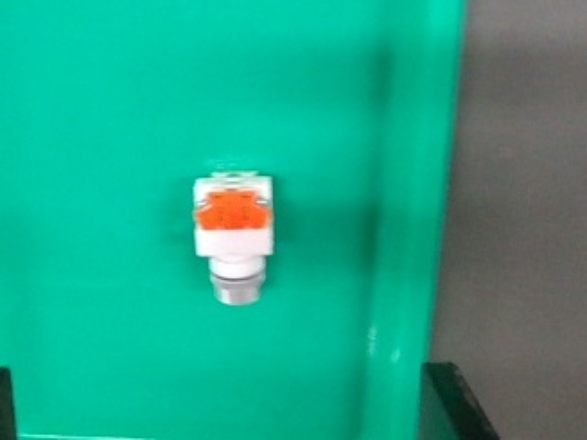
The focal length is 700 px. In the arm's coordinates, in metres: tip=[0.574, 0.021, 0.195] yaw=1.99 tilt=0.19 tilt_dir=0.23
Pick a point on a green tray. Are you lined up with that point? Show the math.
Green tray: at (92, 51)
Spot straight below the gripper: (257, 161)
Gap right in the picture: about -0.079 m
Gap up in the picture: about 0.058 m
Picture right, in the arm's axes = (cos(yaw), sin(yaw)) = (cos(1.99), sin(1.99)) = (-0.407, 0.913)
Picture up, in the arm's axes = (-sin(yaw), cos(yaw)) = (-0.913, -0.407)
Move = gap right * picture right + gap up * picture up = -0.079 * (-0.407, 0.913) + 0.058 * (-0.913, -0.407) = (-0.021, -0.096) m
Goal = tip + move = (0.574, 0.021) + (-0.021, -0.096) = (0.553, -0.075) m
Length of the move = sqrt((-0.021)^2 + (-0.096)^2) = 0.098 m
Lined up (within 0.02 m)? 0.098 >= 0.02, so no
